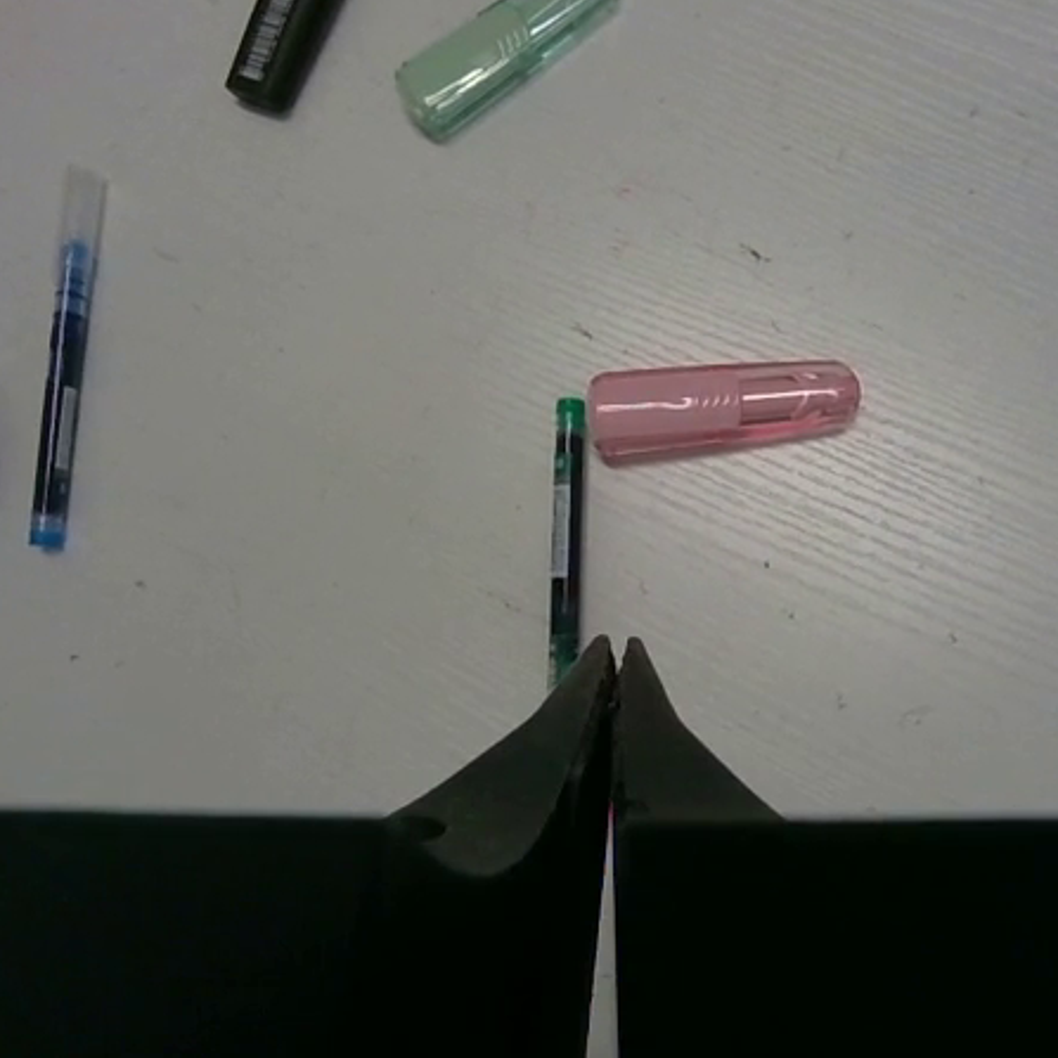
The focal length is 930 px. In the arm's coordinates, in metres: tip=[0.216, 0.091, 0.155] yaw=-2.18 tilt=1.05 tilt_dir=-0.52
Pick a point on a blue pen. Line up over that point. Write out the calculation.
Blue pen: at (84, 188)
Spot straight below the gripper: (702, 680)
Offset right in the picture ≈ -0.234 m
Offset up in the picture ≈ 0.182 m
Picture right, in the arm's axes = (cos(yaw), sin(yaw)) = (cos(-2.18), sin(-2.18)) = (-0.572, -0.820)
Picture up, in the arm's axes = (-sin(yaw), cos(yaw)) = (0.820, -0.572)
Move = offset right · picture right + offset up · picture up = -0.234 · (-0.572, -0.820) + 0.182 · (0.820, -0.572) = (0.283, 0.088) m
New position = tip + move = (0.216, 0.091) + (0.283, 0.088) = (0.499, 0.179) m
Length of the move = √(0.283² + 0.088²) = 0.296 m
Lined up already (within 0.02 m)? 0.296 ≥ 0.02, so no
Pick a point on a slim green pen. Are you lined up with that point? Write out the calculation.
Slim green pen: at (569, 410)
Spot straight below the gripper: (702, 680)
Offset right in the picture ≈ -0.043 m
Offset up in the picture ≈ 0.087 m
Picture right, in the arm's axes = (cos(yaw), sin(yaw)) = (cos(-2.18), sin(-2.18)) = (-0.572, -0.820)
Picture up, in the arm's axes = (-sin(yaw), cos(yaw)) = (0.820, -0.572)
Move = offset right · picture right + offset up · picture up = -0.043 · (-0.572, -0.820) + 0.087 · (0.820, -0.572) = (0.096, -0.015) m
New position = tip + move = (0.216, 0.091) + (0.096, -0.015) = (0.312, 0.076) m
Length of the move = √(0.096² + (-0.015)²) = 0.097 m
Lined up (within 0.02 m)? 0.097 ≥ 0.02, so no
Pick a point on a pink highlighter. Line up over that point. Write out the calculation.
Pink highlighter: at (652, 413)
Spot straight below the gripper: (702, 680)
Offset right in the picture ≈ -0.015 m
Offset up in the picture ≈ 0.082 m
Picture right, in the arm's axes = (cos(yaw), sin(yaw)) = (cos(-2.18), sin(-2.18)) = (-0.572, -0.820)
Picture up, in the arm's axes = (-sin(yaw), cos(yaw)) = (0.820, -0.572)
Move = offset right · picture right + offset up · picture up = -0.015 · (-0.572, -0.820) + 0.082 · (0.820, -0.572) = (0.076, -0.035) m
New position = tip + move = (0.216, 0.091) + (0.076, -0.035) = (0.292, 0.056) m
Length of the move = √(0.076² + (-0.035)²) = 0.084 m
Lined up already (within 0.02 m)? 0.084 ≥ 0.02, so no
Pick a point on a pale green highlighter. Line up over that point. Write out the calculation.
Pale green highlighter: at (469, 69)
Spot straight below the gripper: (702, 680)
Offset right in the picture ≈ -0.080 m
Offset up in the picture ≈ 0.207 m
Picture right, in the arm's axes = (cos(yaw), sin(yaw)) = (cos(-2.18), sin(-2.18)) = (-0.572, -0.820)
Picture up, in the arm's axes = (-sin(yaw), cos(yaw)) = (0.820, -0.572)
Move = offset right · picture right + offset up · picture up = -0.080 · (-0.572, -0.820) + 0.207 · (0.820, -0.572) = (0.215, -0.053) m
New position = tip + move = (0.216, 0.091) + (0.215, -0.053) = (0.431, 0.038) m
Length of the move = √(0.215² + (-0.053)²) = 0.221 m
Lined up already (within 0.02 m)? 0.221 ≥ 0.02, so no
